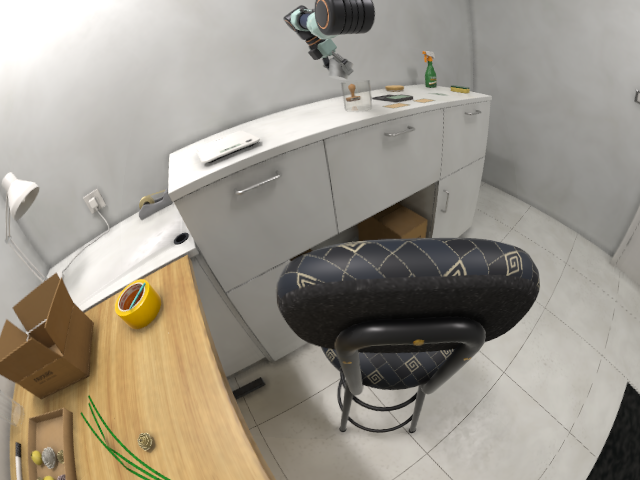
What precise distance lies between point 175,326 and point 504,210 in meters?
2.198

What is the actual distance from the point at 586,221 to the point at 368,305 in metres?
2.281

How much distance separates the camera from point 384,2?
92.2 cm

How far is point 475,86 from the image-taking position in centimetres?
159.1

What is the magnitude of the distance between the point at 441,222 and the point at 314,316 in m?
1.269

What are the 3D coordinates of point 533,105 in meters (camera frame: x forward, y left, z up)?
(1.232, -1.604, 1.010)

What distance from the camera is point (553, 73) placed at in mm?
945

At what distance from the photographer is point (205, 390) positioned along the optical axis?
32.3 centimetres

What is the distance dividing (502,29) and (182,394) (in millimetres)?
2539

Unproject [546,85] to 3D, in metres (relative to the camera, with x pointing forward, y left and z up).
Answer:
(1.049, -1.622, 1.107)

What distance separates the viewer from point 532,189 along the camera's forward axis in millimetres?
1574

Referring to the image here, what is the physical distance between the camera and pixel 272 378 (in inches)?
40.83

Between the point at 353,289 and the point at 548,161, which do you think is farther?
the point at 548,161

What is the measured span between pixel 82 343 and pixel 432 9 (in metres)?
2.279

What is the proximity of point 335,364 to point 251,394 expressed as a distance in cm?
84.6

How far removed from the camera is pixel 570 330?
82.5 cm

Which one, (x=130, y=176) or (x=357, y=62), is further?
(x=357, y=62)

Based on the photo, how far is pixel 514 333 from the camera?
3.103ft

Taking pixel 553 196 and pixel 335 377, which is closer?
pixel 335 377

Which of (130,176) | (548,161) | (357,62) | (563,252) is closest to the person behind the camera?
(130,176)

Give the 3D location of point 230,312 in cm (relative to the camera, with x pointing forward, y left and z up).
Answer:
(81.2, 30.8, -24.9)

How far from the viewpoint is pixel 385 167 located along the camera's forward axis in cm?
84.7

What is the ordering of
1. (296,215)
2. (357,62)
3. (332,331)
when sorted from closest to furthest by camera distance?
(332,331)
(296,215)
(357,62)
